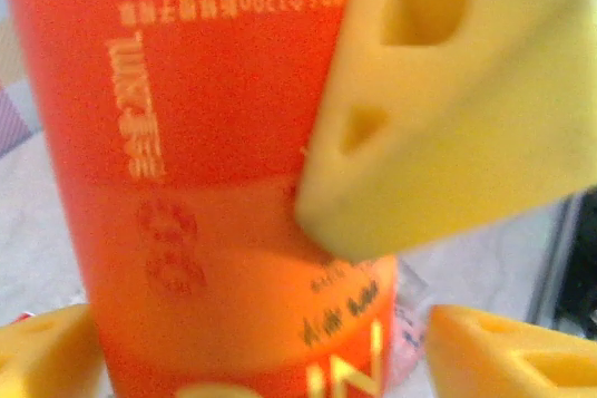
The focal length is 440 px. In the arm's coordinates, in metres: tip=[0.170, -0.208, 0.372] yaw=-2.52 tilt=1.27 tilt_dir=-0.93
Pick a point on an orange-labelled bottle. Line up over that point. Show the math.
Orange-labelled bottle: pixel (213, 173)
Spot straight below the gripper: (265, 328)
Error right in the image ≈ -0.003 m
Error up in the image ≈ -0.006 m (as if seen from straight overhead; perspective puts the point's pixel above the landing spot)
Image right, in the arm's axes = (cos(yaw), sin(yaw)) = (cos(-2.52), sin(-2.52)) = (-0.813, -0.582)
Image up, in the arm's axes = (-sin(yaw), cos(yaw)) = (0.582, -0.813)
Move = error right × image right + error up × image up = -0.003 × (-0.813, -0.582) + (-0.006) × (0.582, -0.813) = (-0.001, 0.007) m
New position = tip + move = (0.170, -0.208) + (-0.001, 0.007) = (0.169, -0.201) m
Distance to move = √((-0.001)² + 0.007²) = 0.007 m
Already lined up (within 0.02 m)? 0.007 < 0.02, so yes
